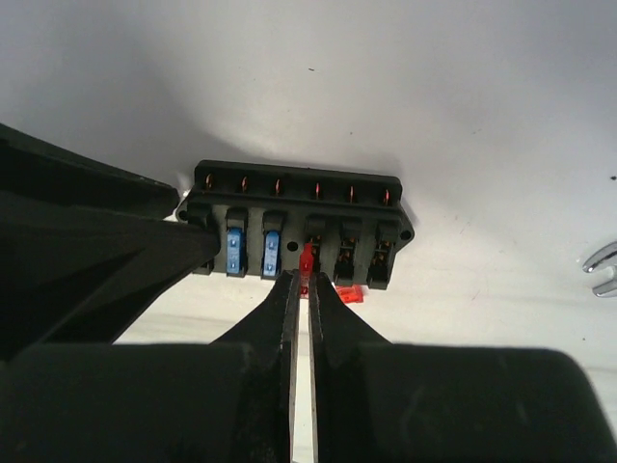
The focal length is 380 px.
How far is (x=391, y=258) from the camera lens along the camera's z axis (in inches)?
6.67

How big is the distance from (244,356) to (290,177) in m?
0.137

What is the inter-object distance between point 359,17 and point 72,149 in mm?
141

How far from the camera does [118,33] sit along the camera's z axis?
151mm

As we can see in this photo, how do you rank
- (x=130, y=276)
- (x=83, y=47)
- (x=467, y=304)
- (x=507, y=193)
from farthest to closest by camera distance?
(x=467, y=304) → (x=507, y=193) → (x=83, y=47) → (x=130, y=276)

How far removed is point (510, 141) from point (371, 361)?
16.5 cm

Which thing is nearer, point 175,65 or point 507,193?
point 175,65

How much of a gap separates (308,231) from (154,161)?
0.081 m

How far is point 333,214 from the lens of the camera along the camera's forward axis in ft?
0.524

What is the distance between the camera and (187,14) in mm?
147

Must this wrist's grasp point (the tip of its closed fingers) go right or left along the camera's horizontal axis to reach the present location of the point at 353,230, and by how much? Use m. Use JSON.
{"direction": "right", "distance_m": 0.023}

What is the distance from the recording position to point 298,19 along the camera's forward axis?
146 mm

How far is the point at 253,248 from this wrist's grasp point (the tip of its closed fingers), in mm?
31

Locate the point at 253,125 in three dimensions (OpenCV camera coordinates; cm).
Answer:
(-2.6, -4.8, 16.8)

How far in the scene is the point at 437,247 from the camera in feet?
0.638

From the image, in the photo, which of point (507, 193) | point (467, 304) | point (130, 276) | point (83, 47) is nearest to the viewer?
point (130, 276)

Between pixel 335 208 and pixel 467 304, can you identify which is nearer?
pixel 335 208

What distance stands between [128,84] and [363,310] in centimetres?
16.3

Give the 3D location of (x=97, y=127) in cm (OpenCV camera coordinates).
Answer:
(-9.7, -4.8, 17.1)

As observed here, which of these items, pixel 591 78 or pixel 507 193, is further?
pixel 507 193

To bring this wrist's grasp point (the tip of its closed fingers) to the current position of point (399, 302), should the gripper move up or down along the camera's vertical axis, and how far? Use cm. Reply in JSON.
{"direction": "down", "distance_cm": 2.0}

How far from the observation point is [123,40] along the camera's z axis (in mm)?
152

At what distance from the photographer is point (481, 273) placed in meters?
0.201

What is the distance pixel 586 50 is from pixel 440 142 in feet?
0.208

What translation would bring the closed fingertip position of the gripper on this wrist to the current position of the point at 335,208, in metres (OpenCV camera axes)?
(0.016, -0.029, 0.013)

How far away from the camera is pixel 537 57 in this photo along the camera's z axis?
0.149 m

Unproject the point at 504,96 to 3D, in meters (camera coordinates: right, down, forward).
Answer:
(0.081, -0.057, 0.157)
